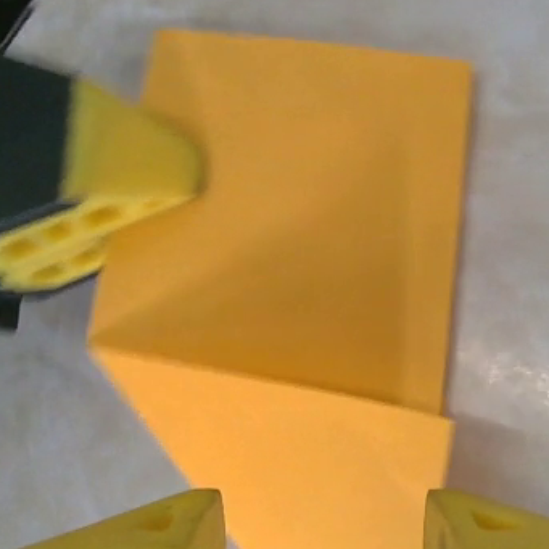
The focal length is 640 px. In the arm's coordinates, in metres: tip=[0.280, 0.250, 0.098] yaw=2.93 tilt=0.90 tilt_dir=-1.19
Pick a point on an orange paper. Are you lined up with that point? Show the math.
Orange paper: at (272, 322)
Going straight down, the gripper lands at: (523, 488)
Offset right in the image ≈ -0.053 m
Offset up in the image ≈ 0.044 m
Image right, in the arm's axes = (cos(yaw), sin(yaw)) = (cos(2.93), sin(2.93)) = (-0.978, 0.210)
Image up, in the arm's axes = (-sin(yaw), cos(yaw)) = (-0.210, -0.978)
Move = offset right × image right + offset up × image up = -0.053 × (-0.978, 0.210) + 0.044 × (-0.210, -0.978) = (0.043, -0.054) m
New position = tip + move = (0.280, 0.250) + (0.043, -0.054) = (0.323, 0.196) m
Length of the move = √(0.043² + (-0.054)²) = 0.069 m
Lined up (within 0.02 m)? 0.069 ≥ 0.02, so no
